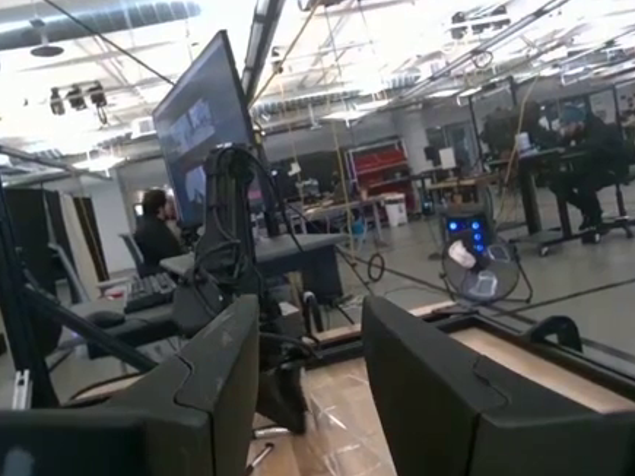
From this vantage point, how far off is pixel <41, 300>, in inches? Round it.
27 in

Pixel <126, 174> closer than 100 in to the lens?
No

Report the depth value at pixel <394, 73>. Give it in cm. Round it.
492 cm

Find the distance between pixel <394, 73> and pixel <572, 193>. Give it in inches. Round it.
80 in

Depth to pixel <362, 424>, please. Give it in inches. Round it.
23 in

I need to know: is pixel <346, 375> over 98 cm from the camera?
No

